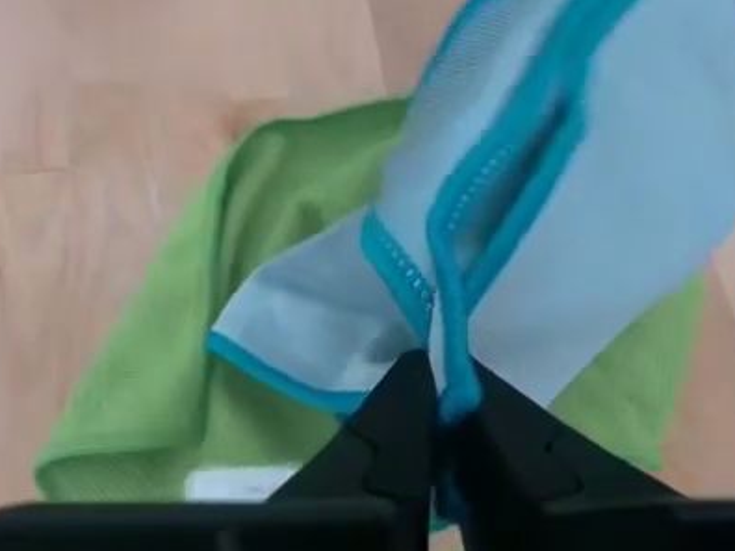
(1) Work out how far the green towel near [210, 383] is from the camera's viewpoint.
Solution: 20.9 centimetres.
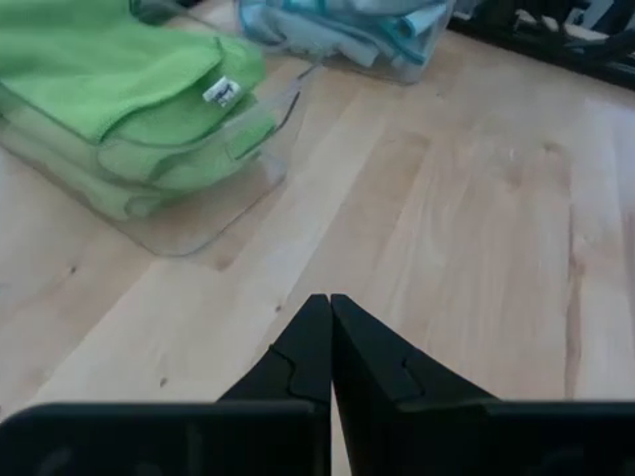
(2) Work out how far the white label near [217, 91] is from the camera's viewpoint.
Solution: 30.6 centimetres.
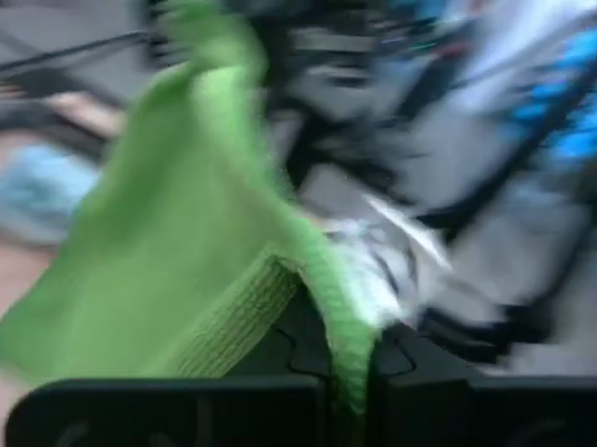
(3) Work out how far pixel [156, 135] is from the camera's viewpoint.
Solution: 17.1 centimetres.
